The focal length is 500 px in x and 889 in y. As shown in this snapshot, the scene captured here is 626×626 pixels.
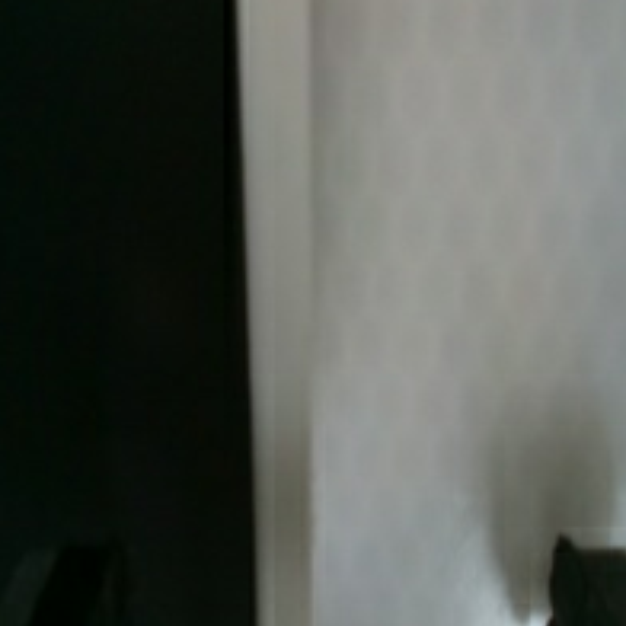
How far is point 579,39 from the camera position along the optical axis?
9.0 centimetres

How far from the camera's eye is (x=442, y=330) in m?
0.099

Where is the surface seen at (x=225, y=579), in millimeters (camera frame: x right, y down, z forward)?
(-19, 32, 108)

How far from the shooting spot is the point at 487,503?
105 millimetres

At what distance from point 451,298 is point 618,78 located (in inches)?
1.42

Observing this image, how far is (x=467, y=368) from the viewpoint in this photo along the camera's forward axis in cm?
10.1

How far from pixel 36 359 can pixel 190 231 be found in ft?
0.116

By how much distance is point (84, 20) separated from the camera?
9.0 cm

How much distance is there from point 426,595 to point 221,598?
0.044 m

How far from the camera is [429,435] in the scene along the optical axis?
103 millimetres

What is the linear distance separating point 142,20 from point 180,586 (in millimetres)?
65

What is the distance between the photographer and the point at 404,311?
0.099 meters

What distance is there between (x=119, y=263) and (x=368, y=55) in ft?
0.170

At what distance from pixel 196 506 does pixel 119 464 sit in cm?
1.7

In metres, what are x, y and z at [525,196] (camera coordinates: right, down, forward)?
(0.040, -0.012, 0.095)

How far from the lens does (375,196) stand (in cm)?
9.5

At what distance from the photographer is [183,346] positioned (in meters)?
0.099

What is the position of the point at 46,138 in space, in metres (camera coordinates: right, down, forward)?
(-0.050, -0.018, 0.093)
